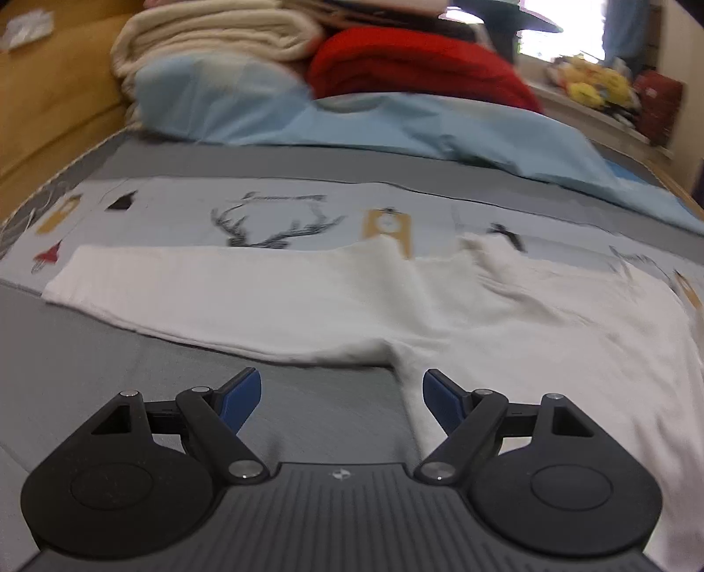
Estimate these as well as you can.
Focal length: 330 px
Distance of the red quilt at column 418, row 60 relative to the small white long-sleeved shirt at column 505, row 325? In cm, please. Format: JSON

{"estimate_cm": 57.6}

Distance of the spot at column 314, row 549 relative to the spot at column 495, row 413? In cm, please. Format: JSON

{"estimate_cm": 6.5}

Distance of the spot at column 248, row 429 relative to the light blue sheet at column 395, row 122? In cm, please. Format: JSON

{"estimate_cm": 63.9}

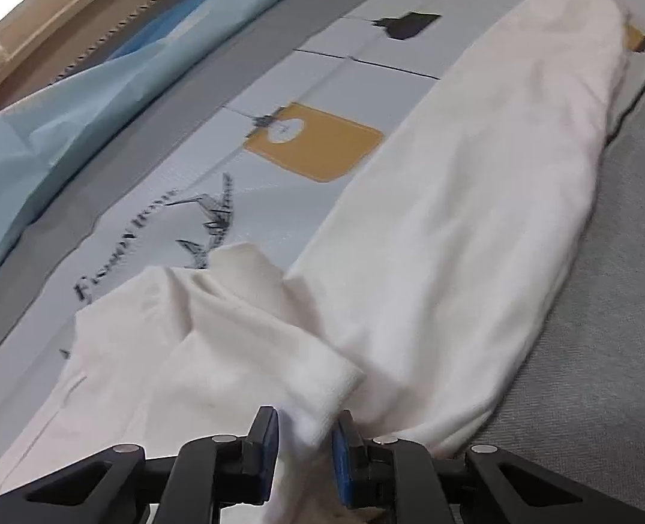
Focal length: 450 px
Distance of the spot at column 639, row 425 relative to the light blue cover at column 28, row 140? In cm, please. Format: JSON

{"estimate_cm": 62.7}

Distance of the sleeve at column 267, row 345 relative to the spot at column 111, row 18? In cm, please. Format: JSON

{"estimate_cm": 111.3}

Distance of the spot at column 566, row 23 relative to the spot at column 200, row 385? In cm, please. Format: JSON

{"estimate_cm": 36.9}

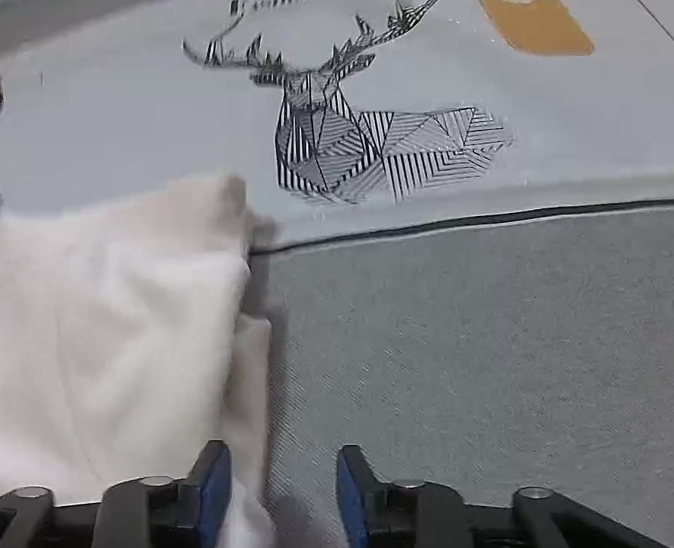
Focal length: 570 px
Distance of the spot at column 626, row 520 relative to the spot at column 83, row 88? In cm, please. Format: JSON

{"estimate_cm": 43.7}

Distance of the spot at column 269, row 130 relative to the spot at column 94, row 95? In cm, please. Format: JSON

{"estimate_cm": 16.5}

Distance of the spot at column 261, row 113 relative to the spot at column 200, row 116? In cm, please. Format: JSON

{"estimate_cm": 4.0}

